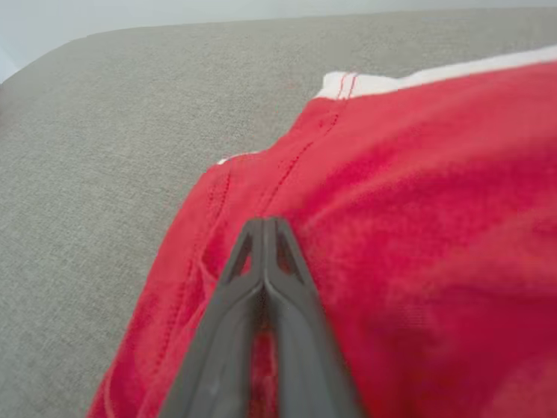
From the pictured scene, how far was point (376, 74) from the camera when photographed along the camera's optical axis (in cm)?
18.1

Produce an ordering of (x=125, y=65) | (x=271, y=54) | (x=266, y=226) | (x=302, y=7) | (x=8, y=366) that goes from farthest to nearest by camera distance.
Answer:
(x=302, y=7), (x=125, y=65), (x=271, y=54), (x=8, y=366), (x=266, y=226)

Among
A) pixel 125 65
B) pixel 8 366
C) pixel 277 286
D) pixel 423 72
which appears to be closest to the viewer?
pixel 277 286

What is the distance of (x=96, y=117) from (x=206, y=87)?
0.270 ft

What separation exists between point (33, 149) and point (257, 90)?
16.0 cm

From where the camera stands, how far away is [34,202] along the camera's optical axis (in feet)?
0.658

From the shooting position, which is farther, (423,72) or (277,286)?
(423,72)

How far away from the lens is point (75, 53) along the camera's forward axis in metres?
0.384

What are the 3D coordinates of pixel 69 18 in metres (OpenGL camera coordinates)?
(-0.402, 0.367, -0.703)

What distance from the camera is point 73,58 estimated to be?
14.41 inches

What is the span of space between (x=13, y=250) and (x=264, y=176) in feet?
0.451

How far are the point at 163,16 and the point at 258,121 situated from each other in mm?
510

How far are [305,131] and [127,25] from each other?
24.61 inches

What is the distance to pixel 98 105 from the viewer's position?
0.256 m

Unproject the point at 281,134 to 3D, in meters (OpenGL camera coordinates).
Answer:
(0.002, 0.035, -0.171)

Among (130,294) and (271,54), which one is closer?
(130,294)

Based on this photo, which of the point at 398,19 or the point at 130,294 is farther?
the point at 398,19

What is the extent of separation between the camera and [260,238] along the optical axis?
0.314 feet

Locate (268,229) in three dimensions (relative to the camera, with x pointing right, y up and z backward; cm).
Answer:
(-0.3, -0.6, -9.9)

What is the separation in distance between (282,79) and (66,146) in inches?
5.55

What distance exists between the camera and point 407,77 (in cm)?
17.1

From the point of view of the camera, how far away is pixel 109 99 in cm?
25.7

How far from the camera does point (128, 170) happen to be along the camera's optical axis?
0.623ft
